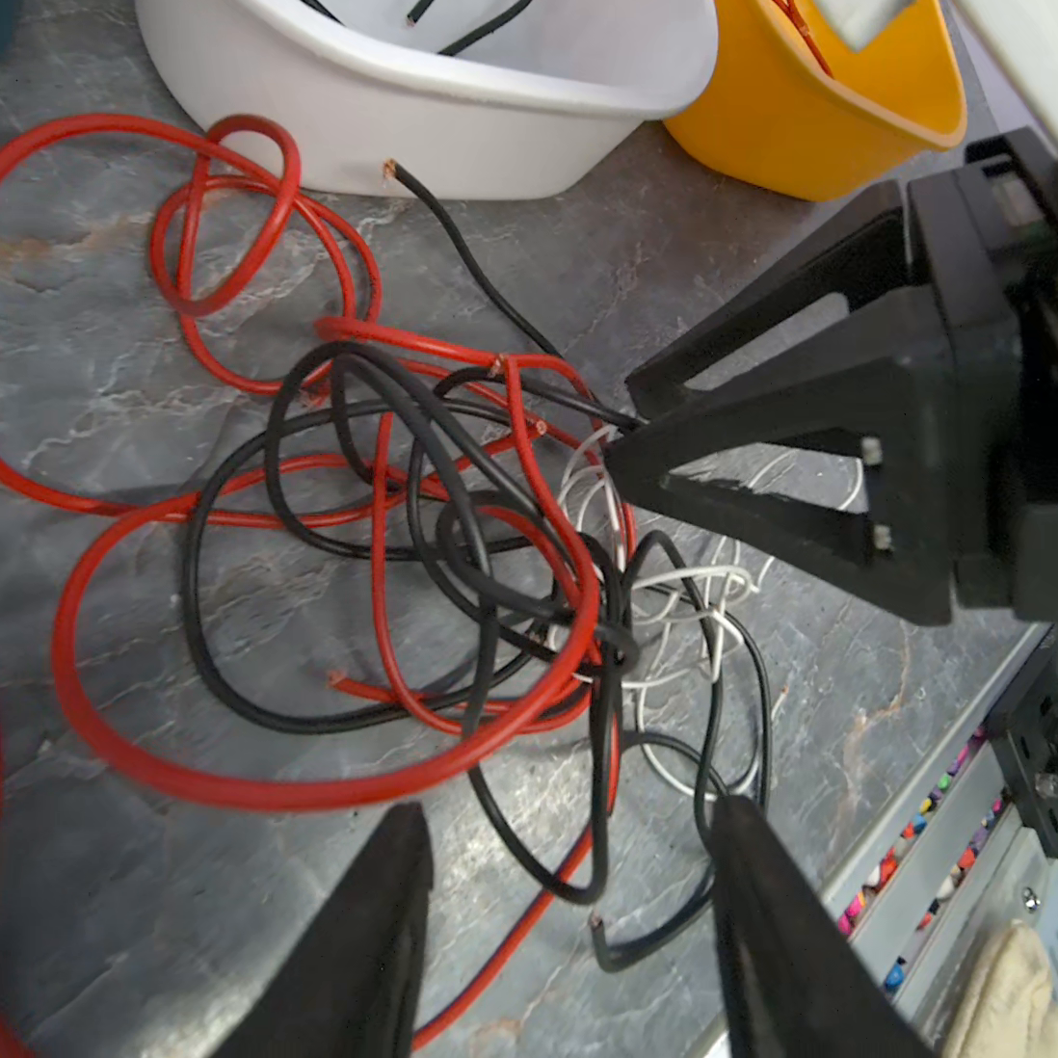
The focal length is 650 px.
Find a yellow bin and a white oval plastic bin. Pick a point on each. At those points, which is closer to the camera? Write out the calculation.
Yellow bin: pixel (807, 116), depth: about 25.2 cm
White oval plastic bin: pixel (499, 120), depth: about 16.3 cm
Compare the depths: 16.3 < 25.2
Closer to the camera: white oval plastic bin
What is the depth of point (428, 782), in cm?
9.6
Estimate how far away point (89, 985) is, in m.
0.12
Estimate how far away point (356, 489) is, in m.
0.17
